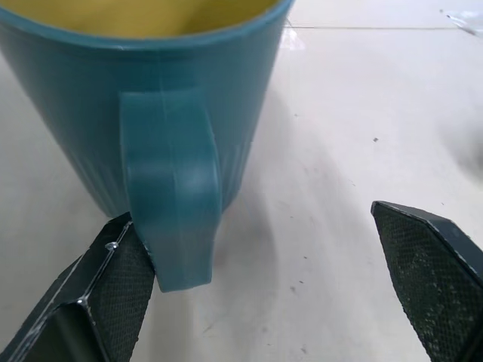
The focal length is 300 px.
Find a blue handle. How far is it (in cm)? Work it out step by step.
Pixel: (170, 154)
Edge pixels: (127, 194), (220, 184)
Apparent size = sqrt((220 - 127)^2 + (194 - 184)^2) = 94 px
True size: about 1.9 cm
Distance = focal length * true size / apparent size = 300 * 1.9 / 94 = 6.1 cm
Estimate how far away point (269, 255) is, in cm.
13.1
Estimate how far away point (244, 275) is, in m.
0.125
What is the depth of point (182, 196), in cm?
5.9
